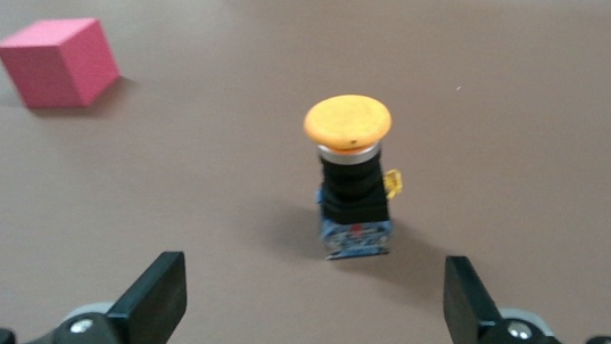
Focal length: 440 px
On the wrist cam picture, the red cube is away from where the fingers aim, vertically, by 3.4 in up.
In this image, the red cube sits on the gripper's left.
